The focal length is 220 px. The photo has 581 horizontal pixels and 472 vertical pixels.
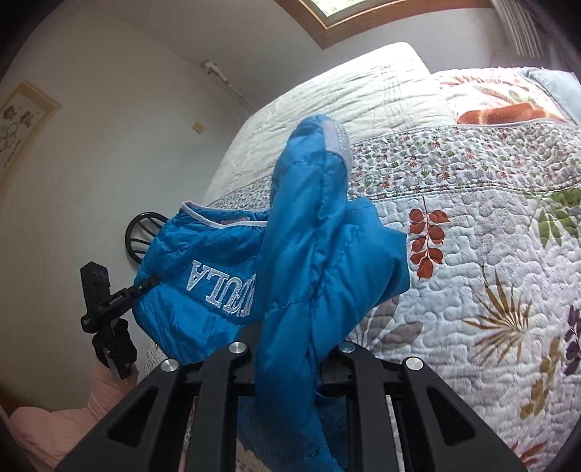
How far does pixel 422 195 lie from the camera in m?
0.259

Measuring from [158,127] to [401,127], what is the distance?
5.043 feet

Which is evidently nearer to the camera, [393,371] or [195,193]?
[393,371]

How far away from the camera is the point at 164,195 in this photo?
126.3 cm

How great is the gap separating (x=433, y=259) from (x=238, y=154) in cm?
83.7

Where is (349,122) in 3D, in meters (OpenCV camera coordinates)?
(0.137, -0.290, 0.452)

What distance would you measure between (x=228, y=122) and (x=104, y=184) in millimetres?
1102

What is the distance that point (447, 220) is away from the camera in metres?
0.223

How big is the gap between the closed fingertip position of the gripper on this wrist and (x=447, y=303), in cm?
17.2

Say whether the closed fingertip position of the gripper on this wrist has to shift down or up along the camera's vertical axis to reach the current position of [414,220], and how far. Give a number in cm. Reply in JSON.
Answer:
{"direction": "up", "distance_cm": 7.0}

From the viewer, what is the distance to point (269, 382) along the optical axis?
0.220 ft

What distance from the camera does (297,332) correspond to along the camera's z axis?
0.073 m

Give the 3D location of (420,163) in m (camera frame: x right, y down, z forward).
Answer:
(0.194, -0.126, 0.277)

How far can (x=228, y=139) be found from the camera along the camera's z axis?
1613 mm

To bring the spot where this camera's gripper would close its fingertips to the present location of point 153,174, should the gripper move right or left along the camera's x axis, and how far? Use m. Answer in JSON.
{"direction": "left", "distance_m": 0.882}

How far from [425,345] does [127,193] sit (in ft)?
4.892

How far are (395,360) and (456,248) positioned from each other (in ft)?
0.463

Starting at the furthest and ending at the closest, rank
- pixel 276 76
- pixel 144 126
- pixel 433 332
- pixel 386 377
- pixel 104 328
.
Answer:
pixel 276 76 → pixel 144 126 → pixel 104 328 → pixel 433 332 → pixel 386 377

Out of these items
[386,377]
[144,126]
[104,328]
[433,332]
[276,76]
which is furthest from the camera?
[276,76]

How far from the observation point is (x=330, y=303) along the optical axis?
0.079m

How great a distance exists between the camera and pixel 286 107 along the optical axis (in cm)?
78.7

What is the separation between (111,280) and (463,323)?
1.439 m

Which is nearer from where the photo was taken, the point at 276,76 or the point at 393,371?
the point at 393,371

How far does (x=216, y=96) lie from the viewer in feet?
4.928

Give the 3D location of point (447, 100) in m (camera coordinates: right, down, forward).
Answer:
(0.316, -0.295, 0.292)

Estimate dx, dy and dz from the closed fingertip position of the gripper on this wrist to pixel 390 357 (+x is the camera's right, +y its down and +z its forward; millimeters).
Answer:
(105, 80, 71)

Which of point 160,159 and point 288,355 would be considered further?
point 160,159
